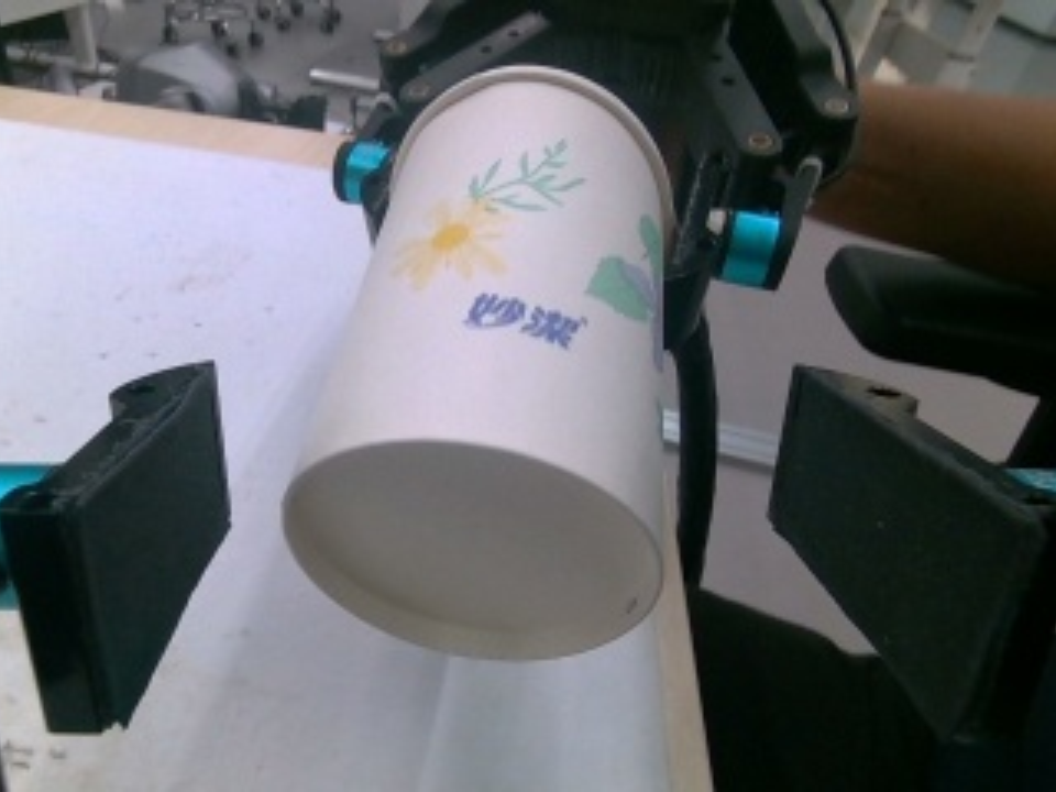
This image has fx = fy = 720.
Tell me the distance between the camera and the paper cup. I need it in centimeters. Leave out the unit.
9.9
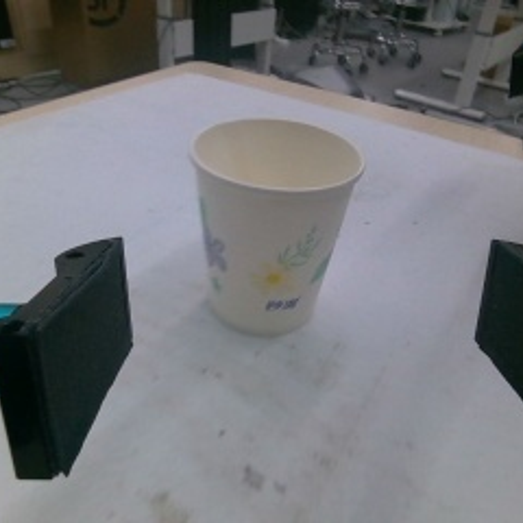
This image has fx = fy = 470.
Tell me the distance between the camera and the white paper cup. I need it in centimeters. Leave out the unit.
22.6
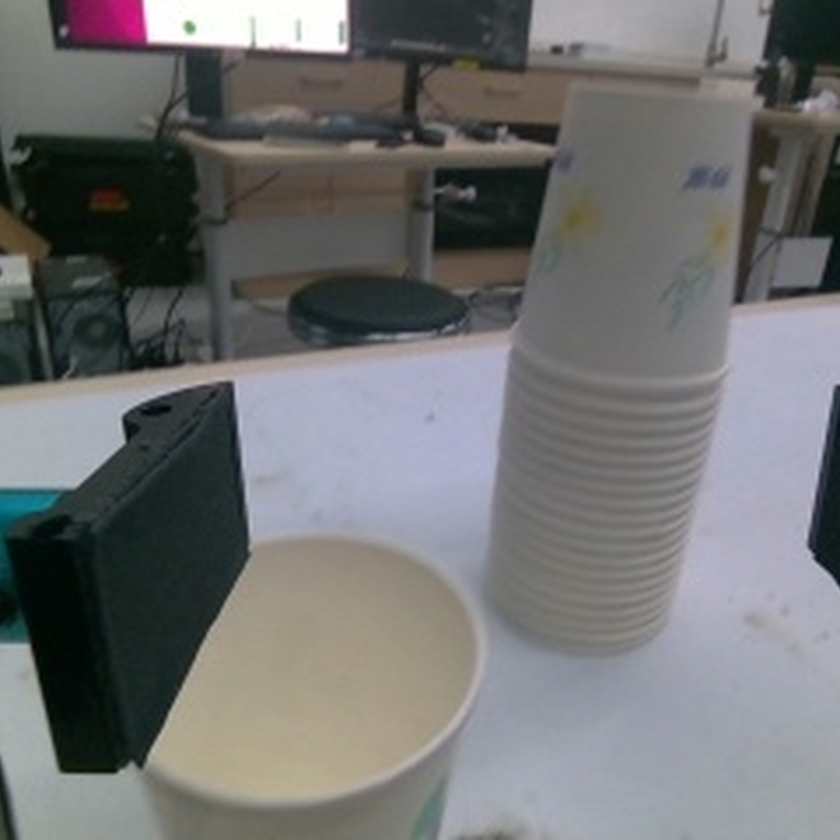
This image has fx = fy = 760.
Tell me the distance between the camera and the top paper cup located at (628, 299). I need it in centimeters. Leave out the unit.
21.6
